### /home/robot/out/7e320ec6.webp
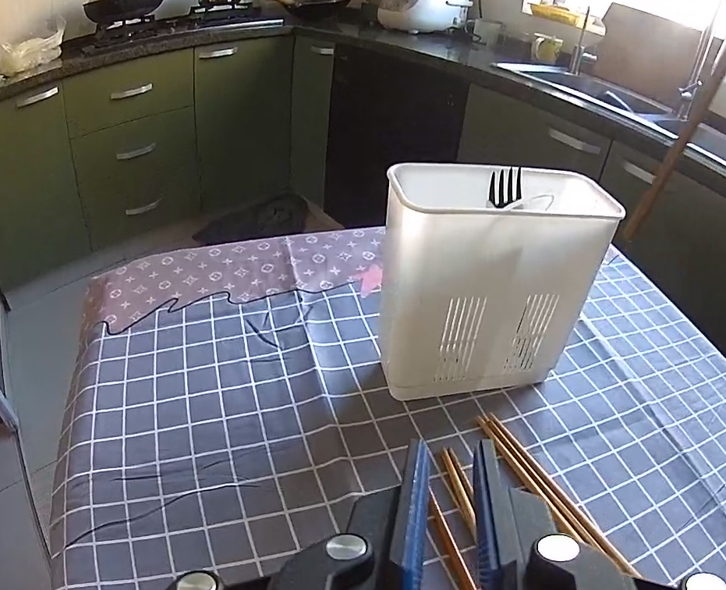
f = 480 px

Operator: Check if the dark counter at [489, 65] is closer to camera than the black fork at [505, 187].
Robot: No.
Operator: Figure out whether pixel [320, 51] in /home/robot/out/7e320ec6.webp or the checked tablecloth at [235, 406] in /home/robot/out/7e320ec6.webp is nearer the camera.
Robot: The checked tablecloth at [235, 406] in /home/robot/out/7e320ec6.webp.
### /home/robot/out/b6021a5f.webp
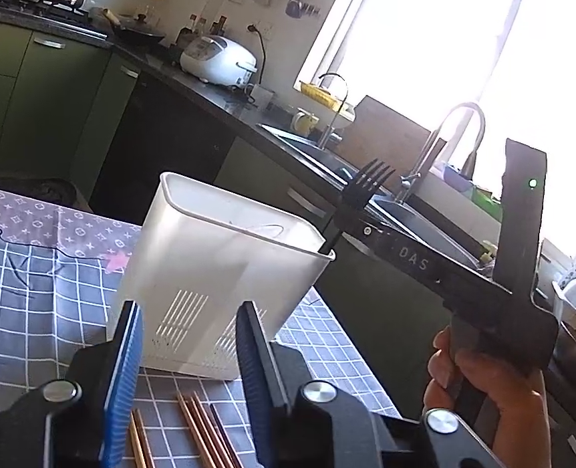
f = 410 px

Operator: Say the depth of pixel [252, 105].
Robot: About 65.6 inches.
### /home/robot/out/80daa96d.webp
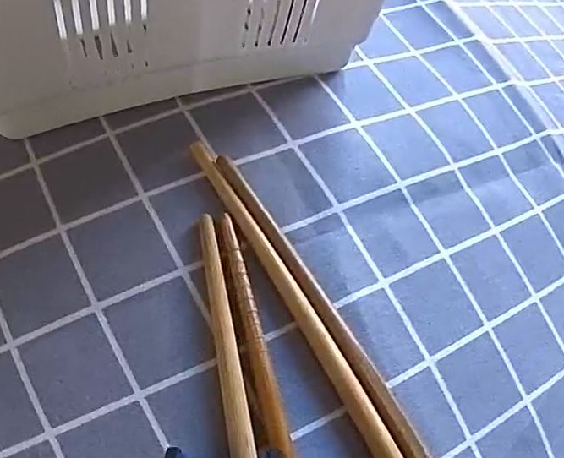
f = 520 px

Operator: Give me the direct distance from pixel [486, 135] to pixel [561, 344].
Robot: About 3.3 inches.
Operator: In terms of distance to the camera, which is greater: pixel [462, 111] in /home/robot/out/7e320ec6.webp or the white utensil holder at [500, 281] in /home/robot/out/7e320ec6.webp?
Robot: Pixel [462, 111] in /home/robot/out/7e320ec6.webp.
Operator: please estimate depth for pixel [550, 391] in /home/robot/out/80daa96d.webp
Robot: About 6.0 inches.
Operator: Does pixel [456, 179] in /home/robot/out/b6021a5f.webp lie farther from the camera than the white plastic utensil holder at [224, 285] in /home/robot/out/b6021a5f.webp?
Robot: Yes.
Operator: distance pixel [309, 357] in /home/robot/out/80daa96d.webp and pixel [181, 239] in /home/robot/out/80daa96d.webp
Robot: About 2.0 inches.
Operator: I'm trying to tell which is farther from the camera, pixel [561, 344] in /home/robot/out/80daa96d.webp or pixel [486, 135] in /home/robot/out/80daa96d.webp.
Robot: Pixel [486, 135] in /home/robot/out/80daa96d.webp.
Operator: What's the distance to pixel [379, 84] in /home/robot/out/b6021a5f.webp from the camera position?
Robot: About 64.1 inches.
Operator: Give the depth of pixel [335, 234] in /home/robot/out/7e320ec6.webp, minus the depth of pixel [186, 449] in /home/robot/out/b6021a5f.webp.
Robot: 9.4 inches.
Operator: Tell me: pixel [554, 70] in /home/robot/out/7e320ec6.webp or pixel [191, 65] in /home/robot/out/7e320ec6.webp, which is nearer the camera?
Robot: Pixel [554, 70] in /home/robot/out/7e320ec6.webp.
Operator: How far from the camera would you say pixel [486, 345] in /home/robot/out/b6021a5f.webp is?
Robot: About 8.2 inches.
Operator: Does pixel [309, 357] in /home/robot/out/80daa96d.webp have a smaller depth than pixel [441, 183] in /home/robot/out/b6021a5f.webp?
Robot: Yes.
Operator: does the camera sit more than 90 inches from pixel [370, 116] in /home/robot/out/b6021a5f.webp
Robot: No.
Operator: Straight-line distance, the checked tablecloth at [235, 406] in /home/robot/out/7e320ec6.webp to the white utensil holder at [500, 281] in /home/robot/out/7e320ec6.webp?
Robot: About 8.0 inches.
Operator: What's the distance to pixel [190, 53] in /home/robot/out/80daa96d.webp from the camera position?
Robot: About 6.0 inches.
